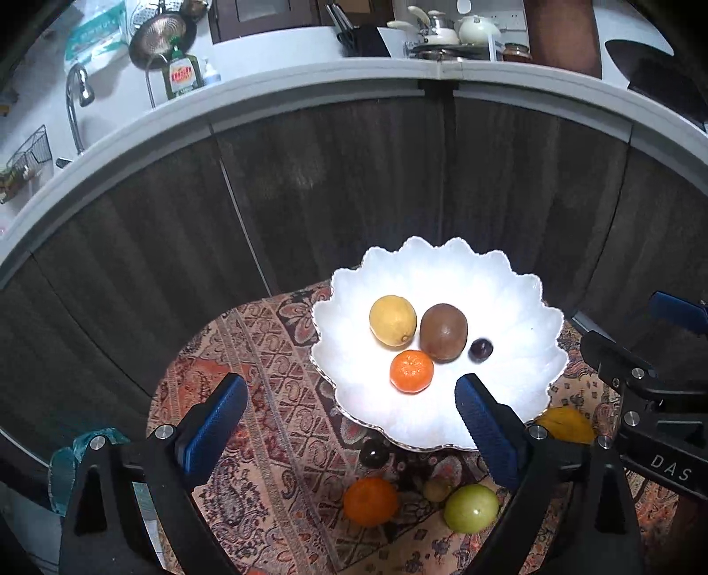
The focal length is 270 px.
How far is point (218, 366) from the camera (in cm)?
33.4
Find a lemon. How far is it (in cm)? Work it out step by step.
Pixel: (393, 320)
Endpoints: (393, 295), (393, 348)
Apparent size = 348 - 295 = 53 px
True size ≈ 6.0 cm
Distance from the camera = focal length · true size / apparent size = 270 · 6.0 / 53 = 30.6 cm
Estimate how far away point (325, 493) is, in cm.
21.1
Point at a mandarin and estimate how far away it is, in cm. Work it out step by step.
Pixel: (412, 370)
Endpoints: (410, 394), (413, 349)
Apparent size = √((413 - 410)² + (394 - 349)²) = 45 px
True size ≈ 4.6 cm
Distance from the camera = focal length · true size / apparent size = 270 · 4.6 / 45 = 27.6 cm
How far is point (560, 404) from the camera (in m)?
0.227
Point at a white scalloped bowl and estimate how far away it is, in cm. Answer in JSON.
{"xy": [509, 283], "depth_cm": 31.3}
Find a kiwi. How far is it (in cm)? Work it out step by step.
Pixel: (444, 332)
Endpoints: (443, 303), (443, 363)
Apparent size = 363 - 303 = 60 px
True size ≈ 6.7 cm
Distance from the camera = focal length · true size / apparent size = 270 · 6.7 / 60 = 30.1 cm
